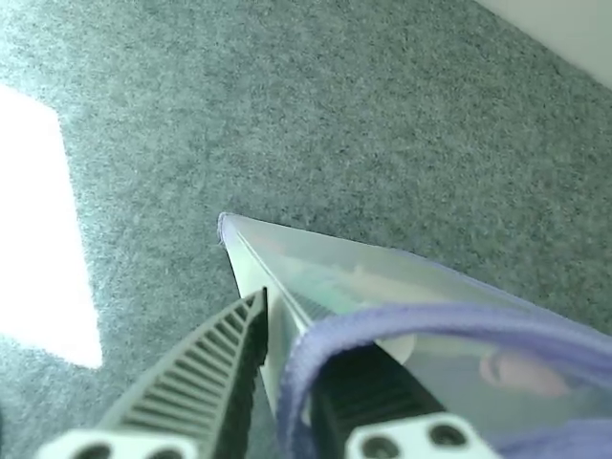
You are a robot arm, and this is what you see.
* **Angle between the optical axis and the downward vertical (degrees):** 23°
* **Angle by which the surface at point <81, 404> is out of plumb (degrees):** 90°
